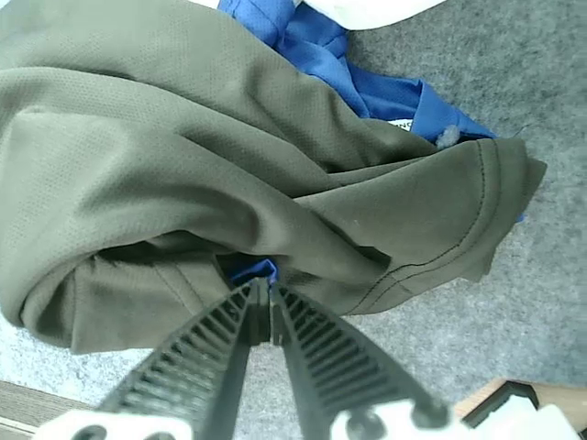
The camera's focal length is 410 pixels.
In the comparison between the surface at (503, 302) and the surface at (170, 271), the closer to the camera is the surface at (170, 271).
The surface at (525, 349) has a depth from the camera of 227 mm.
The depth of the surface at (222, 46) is 153 mm.
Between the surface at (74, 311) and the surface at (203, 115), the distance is 81 mm.
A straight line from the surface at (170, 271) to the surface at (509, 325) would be 185 mm long.
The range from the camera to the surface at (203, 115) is 148 mm.
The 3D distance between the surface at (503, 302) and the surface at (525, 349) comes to 30 mm.
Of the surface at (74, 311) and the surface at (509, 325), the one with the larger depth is the surface at (509, 325).
